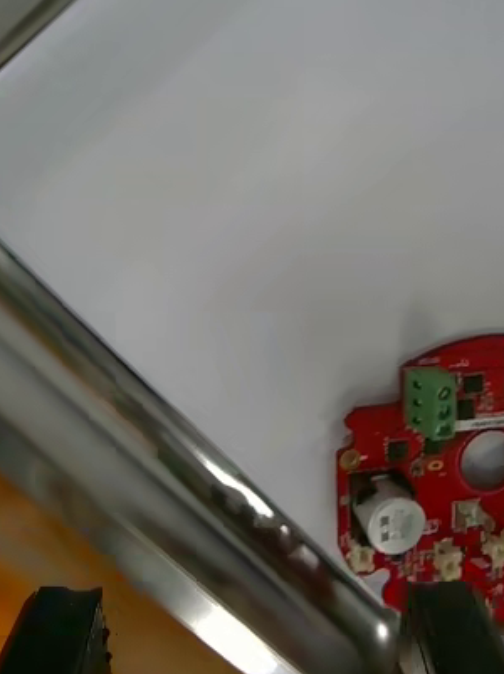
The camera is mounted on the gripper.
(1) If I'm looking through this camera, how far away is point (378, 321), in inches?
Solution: Its depth is about 7.0 in.
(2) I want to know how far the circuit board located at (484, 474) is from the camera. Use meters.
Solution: It's 0.195 m away.
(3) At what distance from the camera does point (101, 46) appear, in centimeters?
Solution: That's 14.3 cm.
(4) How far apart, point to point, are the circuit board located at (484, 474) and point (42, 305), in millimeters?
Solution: I'd say 133 mm.
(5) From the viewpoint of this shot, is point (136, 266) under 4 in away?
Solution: nope
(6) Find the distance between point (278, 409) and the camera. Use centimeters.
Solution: Its depth is about 18.3 cm.
